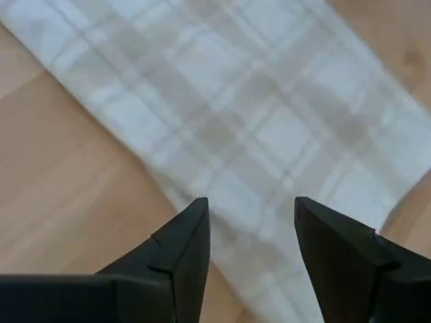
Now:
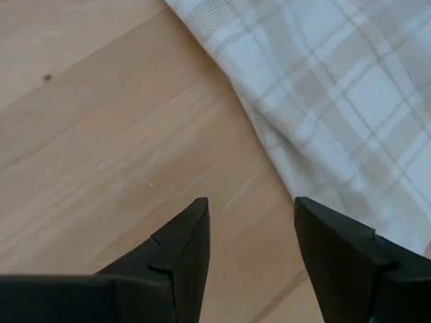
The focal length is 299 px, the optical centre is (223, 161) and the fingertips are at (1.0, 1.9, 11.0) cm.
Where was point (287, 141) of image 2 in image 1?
[184, 194]
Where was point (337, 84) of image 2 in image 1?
[245, 127]
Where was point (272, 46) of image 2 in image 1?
[163, 98]
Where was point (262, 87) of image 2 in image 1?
[151, 143]
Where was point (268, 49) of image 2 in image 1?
[158, 102]
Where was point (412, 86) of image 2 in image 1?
[321, 121]
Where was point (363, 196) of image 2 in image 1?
[272, 243]
